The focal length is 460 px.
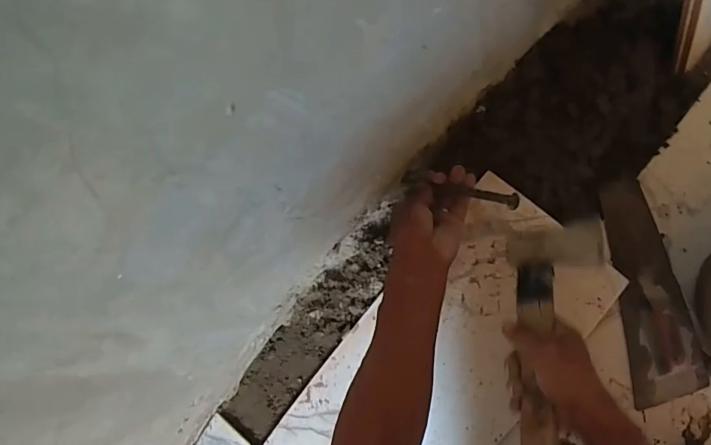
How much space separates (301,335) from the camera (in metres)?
0.62

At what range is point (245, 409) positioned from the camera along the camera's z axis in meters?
0.64

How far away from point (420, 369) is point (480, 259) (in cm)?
19.2

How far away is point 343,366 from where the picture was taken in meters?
0.58

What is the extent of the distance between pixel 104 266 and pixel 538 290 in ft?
1.23

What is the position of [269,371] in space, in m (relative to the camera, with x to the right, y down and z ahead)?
(-0.128, 0.203, 0.628)

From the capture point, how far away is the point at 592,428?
316mm

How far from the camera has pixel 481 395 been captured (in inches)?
20.49

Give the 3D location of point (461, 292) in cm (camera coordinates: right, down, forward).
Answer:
(12.9, 8.6, 55.1)

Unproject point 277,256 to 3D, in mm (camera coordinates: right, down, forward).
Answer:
(-73, 29, 424)

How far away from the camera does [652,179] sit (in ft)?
1.67

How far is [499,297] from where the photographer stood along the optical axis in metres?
0.53

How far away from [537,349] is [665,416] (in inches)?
10.66

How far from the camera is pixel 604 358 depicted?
48.6 centimetres

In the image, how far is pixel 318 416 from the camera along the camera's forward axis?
0.58 meters
